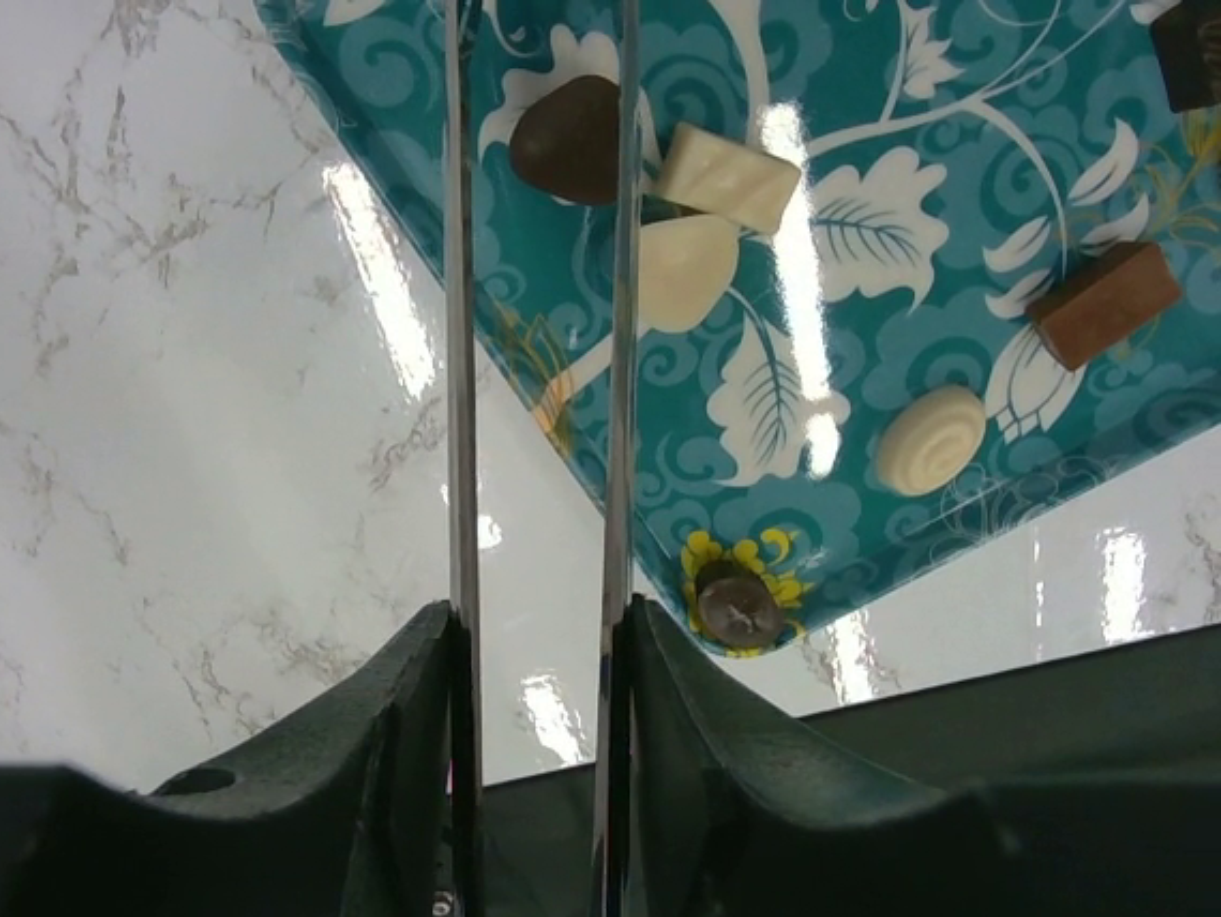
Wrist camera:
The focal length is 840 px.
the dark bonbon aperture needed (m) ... 0.028
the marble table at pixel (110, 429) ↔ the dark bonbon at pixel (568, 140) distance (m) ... 0.174
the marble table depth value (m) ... 0.274
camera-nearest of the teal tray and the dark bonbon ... dark bonbon
